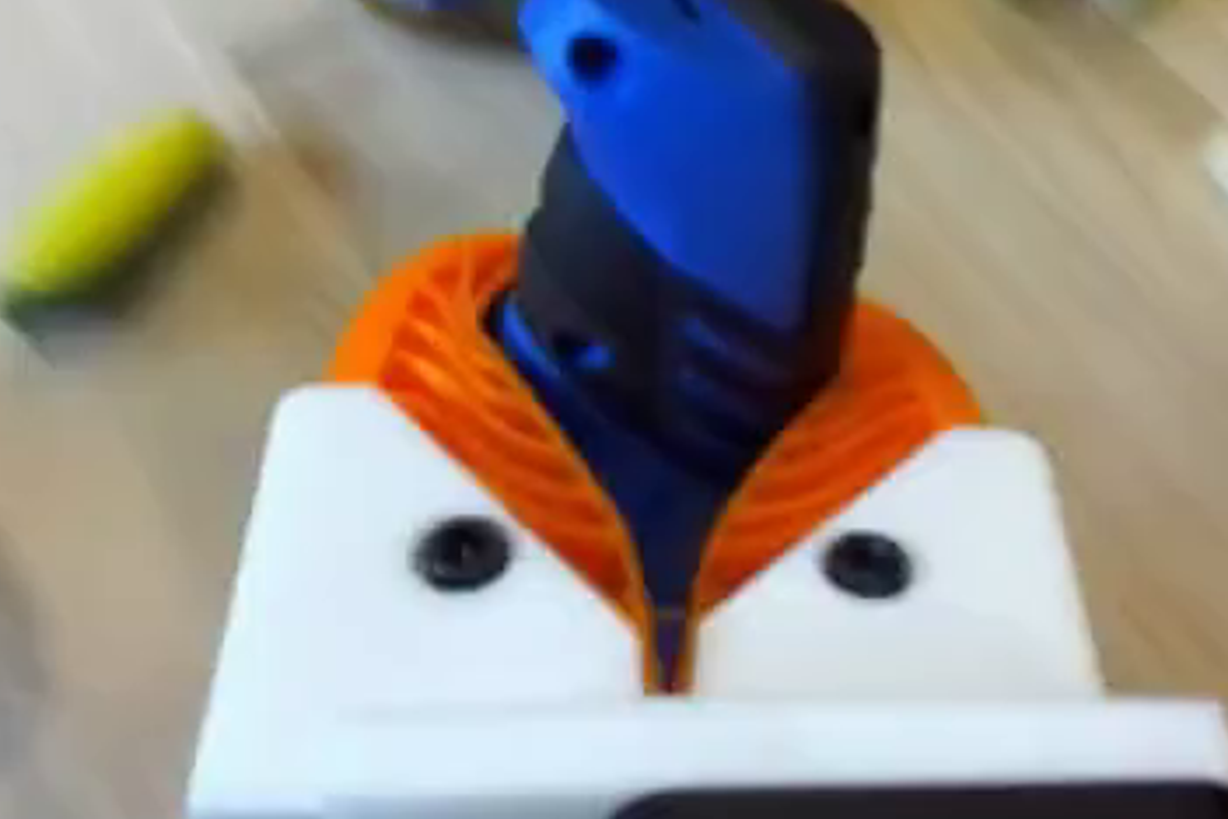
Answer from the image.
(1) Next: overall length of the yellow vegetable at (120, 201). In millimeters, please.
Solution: 85
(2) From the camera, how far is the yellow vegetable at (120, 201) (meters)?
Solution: 0.403
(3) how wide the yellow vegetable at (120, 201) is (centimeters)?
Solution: 3.3
